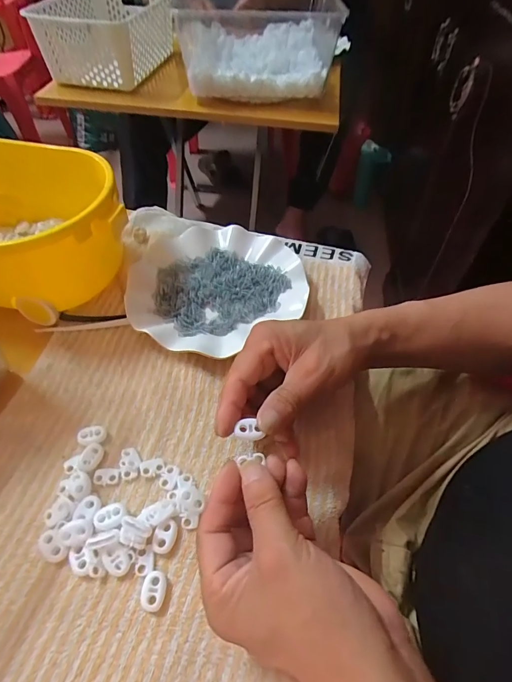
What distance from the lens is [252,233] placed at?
0.449 m

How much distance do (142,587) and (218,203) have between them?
1335 millimetres

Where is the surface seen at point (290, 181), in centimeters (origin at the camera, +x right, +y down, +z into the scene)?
(11.0, -51.4, 122.7)

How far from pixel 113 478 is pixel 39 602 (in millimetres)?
85

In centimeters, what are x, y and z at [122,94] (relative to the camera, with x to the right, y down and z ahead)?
(-26.6, -49.1, 76.1)

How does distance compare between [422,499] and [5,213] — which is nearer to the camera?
[422,499]

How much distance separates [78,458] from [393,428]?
304 millimetres

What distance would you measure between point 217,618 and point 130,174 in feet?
4.144

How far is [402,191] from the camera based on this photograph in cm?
135.8

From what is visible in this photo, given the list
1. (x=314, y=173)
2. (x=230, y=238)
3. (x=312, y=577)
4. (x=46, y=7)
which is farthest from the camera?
(x=314, y=173)

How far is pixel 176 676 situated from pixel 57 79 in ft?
3.192

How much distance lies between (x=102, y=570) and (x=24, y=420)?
145 millimetres

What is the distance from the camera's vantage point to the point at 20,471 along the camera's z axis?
11.51 inches

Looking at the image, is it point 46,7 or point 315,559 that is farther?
point 46,7

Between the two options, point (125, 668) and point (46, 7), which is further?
point (46, 7)

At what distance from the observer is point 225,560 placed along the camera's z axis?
0.215m

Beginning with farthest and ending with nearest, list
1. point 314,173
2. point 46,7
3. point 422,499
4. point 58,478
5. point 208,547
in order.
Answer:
point 314,173 > point 46,7 > point 422,499 > point 58,478 > point 208,547

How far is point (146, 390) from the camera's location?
34.0 centimetres

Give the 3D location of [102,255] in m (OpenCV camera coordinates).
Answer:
(-0.143, -0.080, 0.354)

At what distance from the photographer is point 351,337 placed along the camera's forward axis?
279mm

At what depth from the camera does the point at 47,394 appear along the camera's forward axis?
1.092ft

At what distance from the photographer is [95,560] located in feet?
0.822

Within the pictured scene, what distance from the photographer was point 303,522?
24.6 cm
